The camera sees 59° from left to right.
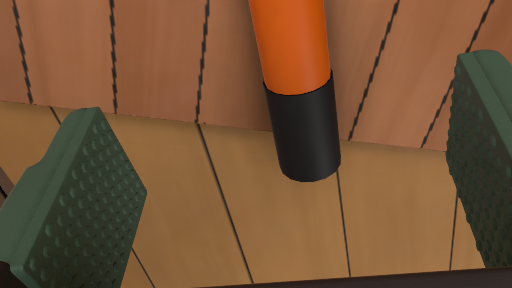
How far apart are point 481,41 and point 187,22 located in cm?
16.6

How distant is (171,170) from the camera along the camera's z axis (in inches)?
13.07

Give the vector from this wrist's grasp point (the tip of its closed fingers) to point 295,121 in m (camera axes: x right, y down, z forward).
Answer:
(0.015, -0.009, 0.109)

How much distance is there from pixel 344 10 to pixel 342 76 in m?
0.040

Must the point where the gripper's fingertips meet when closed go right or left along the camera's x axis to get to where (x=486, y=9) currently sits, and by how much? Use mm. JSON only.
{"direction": "right", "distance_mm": 119}

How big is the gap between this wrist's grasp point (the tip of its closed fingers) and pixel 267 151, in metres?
0.192

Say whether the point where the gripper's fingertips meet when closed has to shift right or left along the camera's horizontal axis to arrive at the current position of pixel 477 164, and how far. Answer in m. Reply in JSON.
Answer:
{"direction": "right", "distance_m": 0.044}

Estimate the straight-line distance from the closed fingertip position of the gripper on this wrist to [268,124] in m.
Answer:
0.156

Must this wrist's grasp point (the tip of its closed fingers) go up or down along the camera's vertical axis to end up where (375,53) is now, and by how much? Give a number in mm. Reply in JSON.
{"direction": "up", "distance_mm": 49}

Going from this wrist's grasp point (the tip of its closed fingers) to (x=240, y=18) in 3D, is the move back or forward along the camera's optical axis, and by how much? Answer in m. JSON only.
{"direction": "forward", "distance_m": 0.113}

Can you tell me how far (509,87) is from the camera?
0.097m

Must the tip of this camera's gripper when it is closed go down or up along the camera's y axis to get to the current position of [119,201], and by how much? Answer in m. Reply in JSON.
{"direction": "down", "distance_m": 0.020}

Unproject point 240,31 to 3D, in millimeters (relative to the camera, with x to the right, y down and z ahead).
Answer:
(-9, -62, 248)

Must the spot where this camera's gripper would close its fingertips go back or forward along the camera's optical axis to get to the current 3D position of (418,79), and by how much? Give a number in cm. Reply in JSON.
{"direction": "forward", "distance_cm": 13.9}

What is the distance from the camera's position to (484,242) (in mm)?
107

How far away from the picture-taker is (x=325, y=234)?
37.9 centimetres

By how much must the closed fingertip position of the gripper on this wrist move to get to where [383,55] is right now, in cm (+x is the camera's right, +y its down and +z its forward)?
(6.7, -4.8, 12.8)

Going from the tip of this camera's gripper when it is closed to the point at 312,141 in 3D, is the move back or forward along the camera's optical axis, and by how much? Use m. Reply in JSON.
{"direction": "forward", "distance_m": 0.117}

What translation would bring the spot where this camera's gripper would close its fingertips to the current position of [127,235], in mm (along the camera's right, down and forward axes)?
(-45, 30, 3)
